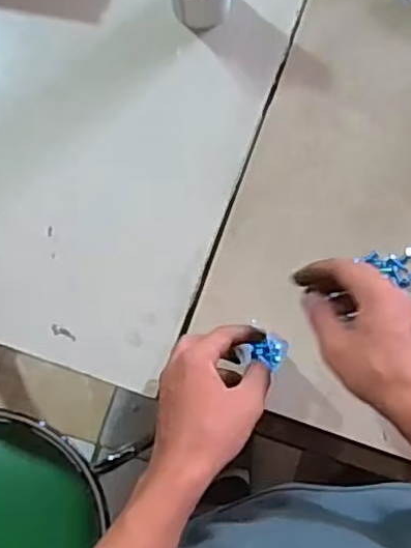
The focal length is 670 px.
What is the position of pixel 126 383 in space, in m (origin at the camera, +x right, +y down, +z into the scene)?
(-0.075, 0.107, 0.650)

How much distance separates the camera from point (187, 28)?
701 millimetres

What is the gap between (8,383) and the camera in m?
1.41

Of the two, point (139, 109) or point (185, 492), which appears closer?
point (185, 492)

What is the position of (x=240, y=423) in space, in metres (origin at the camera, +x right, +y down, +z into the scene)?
(0.026, 0.110, 0.487)

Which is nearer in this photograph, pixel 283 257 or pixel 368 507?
pixel 368 507

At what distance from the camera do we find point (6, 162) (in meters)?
0.69

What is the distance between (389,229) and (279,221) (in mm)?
111

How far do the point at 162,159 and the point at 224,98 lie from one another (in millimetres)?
88

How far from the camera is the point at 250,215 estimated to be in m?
0.67

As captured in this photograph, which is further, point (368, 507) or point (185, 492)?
point (368, 507)

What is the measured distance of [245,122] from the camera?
686 millimetres

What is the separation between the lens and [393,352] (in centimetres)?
46.7

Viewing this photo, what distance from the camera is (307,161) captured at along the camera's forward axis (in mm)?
676

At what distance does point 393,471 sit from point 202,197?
1.065 feet

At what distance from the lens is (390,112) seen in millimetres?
682

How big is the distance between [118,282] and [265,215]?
0.16 meters

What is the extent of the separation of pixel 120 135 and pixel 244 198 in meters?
0.14

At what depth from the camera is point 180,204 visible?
677 mm

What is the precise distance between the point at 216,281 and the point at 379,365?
233 millimetres

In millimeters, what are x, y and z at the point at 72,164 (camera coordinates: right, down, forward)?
(-130, -107, 692)

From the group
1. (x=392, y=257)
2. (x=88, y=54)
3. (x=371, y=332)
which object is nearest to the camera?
(x=371, y=332)

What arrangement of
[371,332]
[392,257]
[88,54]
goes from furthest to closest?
[88,54], [392,257], [371,332]
